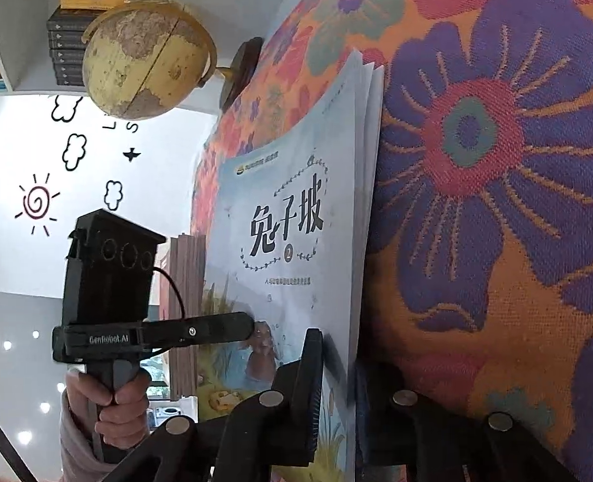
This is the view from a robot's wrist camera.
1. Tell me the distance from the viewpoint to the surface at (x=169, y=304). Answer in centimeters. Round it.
39 centimeters.
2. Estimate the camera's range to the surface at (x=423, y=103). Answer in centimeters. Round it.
10 centimeters.
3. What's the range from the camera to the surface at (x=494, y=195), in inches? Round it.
3 inches.
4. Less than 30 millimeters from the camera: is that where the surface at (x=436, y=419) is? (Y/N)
N.
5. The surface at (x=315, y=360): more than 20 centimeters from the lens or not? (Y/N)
N.
